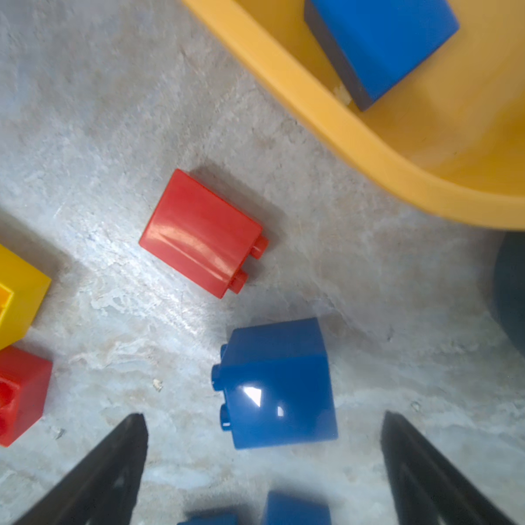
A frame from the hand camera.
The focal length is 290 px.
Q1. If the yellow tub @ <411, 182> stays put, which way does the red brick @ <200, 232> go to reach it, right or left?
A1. Right

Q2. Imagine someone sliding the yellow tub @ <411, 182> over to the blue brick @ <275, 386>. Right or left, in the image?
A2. Left

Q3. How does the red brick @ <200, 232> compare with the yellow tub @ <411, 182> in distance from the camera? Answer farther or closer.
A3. Farther

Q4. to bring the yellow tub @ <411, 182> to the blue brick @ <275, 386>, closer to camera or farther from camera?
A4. Farther

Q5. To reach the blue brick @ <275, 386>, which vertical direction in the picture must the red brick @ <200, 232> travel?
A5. Down

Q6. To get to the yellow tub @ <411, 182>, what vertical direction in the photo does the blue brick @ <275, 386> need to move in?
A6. Up

